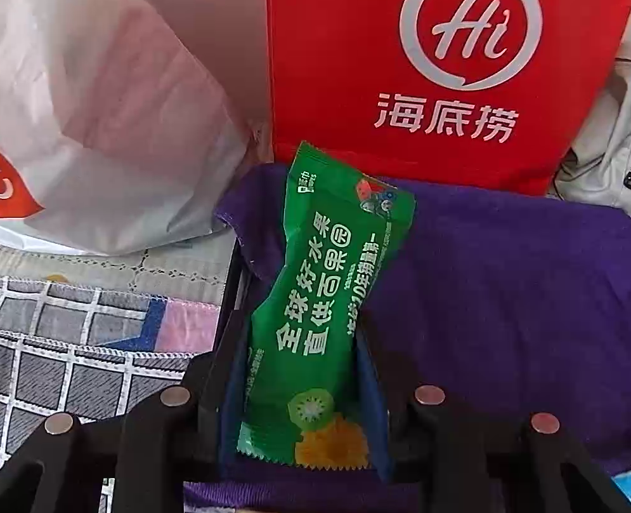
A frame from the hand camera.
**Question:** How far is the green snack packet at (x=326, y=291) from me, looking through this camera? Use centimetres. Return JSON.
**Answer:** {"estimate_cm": 12}

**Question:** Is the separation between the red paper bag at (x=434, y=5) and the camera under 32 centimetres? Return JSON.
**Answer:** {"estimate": true}

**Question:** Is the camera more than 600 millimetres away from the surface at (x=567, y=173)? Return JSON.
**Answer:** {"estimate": false}

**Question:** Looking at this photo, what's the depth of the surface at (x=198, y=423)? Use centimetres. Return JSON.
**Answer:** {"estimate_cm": 8}

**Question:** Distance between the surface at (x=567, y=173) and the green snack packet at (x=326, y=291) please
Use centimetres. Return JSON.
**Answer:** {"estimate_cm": 31}

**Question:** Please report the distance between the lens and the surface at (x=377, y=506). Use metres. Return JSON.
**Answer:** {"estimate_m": 0.15}

